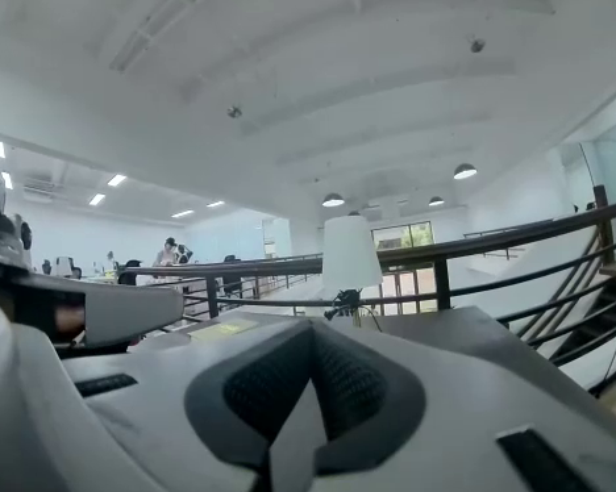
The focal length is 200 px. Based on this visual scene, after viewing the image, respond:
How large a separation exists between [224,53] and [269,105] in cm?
101.9

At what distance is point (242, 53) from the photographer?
164.4cm

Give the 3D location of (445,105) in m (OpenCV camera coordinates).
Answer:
(2.351, -2.322, 2.432)

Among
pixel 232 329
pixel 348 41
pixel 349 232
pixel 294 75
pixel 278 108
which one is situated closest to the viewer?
pixel 349 232

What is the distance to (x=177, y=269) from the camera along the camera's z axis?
4.813ft

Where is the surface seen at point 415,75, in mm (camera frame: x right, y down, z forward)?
(1540, -2398, 1994)

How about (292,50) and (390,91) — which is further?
(390,91)

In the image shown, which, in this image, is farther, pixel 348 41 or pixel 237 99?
pixel 237 99

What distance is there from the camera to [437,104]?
95.63 inches

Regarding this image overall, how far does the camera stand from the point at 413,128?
9.796ft

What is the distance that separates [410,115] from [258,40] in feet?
8.65

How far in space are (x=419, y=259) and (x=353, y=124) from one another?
3044 mm

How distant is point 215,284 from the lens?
131.2 cm

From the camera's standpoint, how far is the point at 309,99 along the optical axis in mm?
2462

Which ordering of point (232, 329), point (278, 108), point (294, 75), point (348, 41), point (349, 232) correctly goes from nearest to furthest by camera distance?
point (349, 232)
point (232, 329)
point (348, 41)
point (294, 75)
point (278, 108)

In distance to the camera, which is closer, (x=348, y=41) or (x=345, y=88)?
(x=348, y=41)

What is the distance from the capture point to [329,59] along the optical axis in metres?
1.84

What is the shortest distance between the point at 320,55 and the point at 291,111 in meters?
0.99

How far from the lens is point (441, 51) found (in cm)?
155.6

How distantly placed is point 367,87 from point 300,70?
101.5 cm

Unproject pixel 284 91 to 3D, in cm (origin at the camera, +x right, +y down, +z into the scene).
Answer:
(-34.7, -215.9, 228.9)

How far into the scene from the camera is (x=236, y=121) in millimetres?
2732

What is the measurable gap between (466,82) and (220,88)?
3.73 m
